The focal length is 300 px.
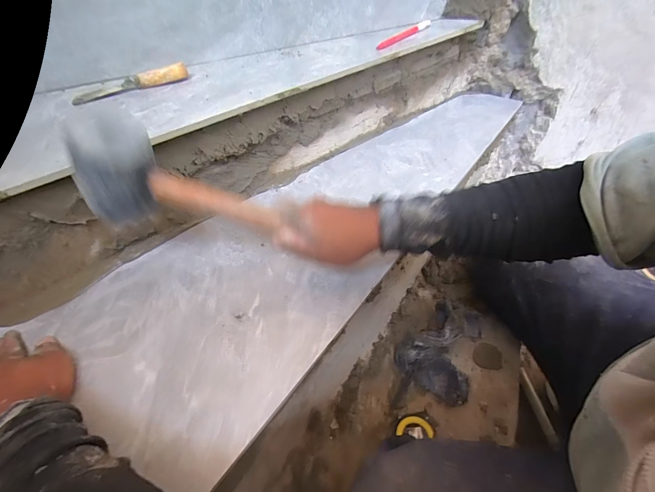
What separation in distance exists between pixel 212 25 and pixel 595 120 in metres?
0.838

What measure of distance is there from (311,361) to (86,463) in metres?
0.196

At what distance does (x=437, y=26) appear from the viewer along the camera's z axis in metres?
0.544

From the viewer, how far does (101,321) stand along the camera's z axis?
1.248 ft

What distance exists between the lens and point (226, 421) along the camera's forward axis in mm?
301

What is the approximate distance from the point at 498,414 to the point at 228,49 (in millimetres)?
776

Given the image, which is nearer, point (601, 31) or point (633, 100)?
point (601, 31)

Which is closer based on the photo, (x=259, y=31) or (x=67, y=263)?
(x=67, y=263)

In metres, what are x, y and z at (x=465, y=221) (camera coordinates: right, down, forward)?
(0.139, -0.025, 0.303)

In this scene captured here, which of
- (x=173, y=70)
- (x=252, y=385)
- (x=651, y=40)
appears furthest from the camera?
(x=651, y=40)

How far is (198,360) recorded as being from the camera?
1.122ft

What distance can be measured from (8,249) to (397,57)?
0.603 m

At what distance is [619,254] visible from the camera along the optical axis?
266 millimetres

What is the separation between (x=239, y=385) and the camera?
322mm

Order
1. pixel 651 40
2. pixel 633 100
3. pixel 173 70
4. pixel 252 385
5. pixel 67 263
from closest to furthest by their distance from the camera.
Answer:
1. pixel 252 385
2. pixel 67 263
3. pixel 173 70
4. pixel 651 40
5. pixel 633 100

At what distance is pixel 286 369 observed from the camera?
12.94 inches

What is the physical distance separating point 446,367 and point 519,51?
63.2 cm

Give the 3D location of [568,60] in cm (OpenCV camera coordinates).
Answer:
(46.6, -35.8, 58.1)

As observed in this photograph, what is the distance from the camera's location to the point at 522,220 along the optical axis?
0.994ft

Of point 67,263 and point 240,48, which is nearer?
point 67,263

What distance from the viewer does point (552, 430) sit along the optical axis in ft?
1.971

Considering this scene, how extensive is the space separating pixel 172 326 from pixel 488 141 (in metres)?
0.614

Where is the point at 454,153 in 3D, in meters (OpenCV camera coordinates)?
(0.232, -0.170, 0.551)
